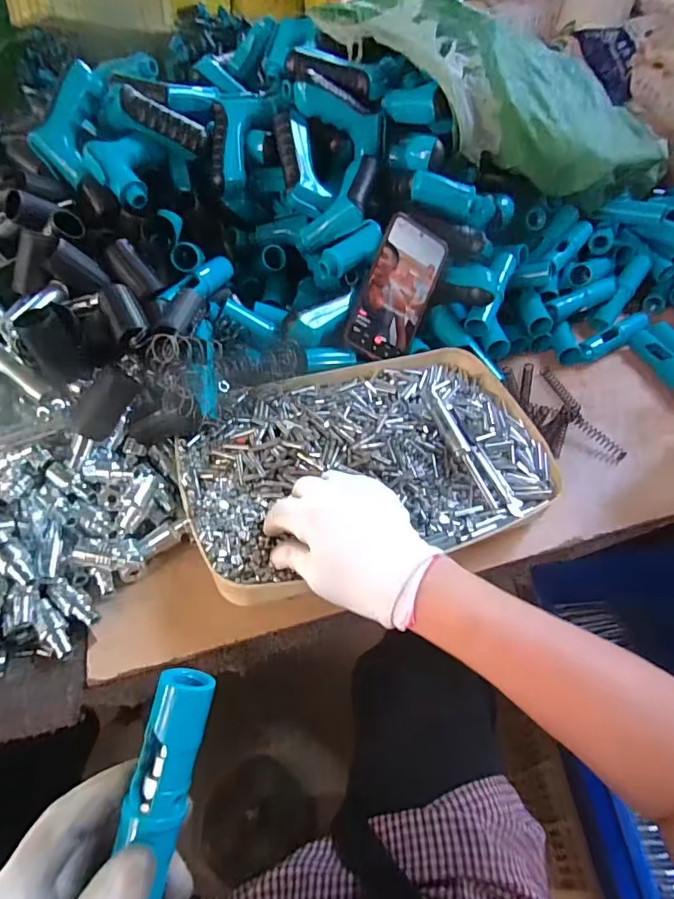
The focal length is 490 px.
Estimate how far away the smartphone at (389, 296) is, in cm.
55.7
